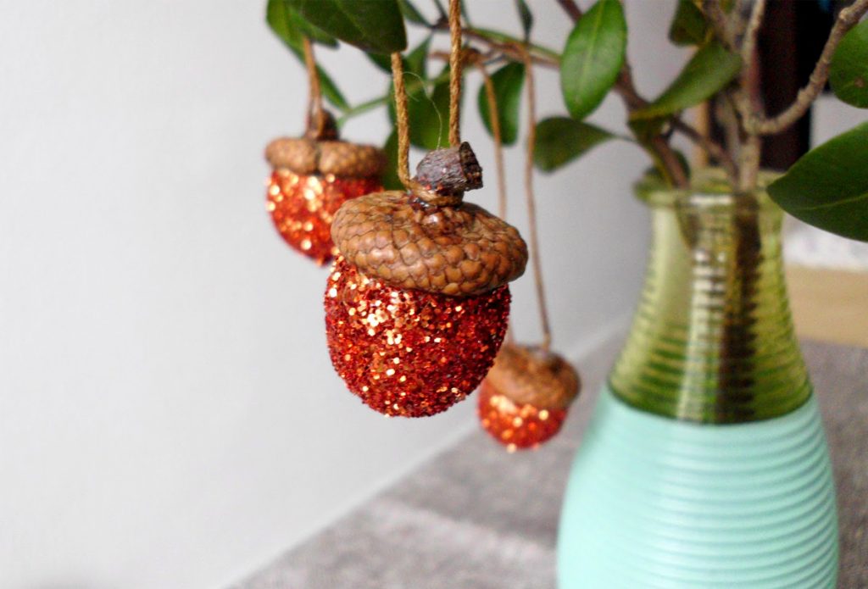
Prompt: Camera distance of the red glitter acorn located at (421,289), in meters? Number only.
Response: 0.178

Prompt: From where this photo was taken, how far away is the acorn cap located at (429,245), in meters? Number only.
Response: 0.177

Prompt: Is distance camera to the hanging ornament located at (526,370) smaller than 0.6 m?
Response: Yes.

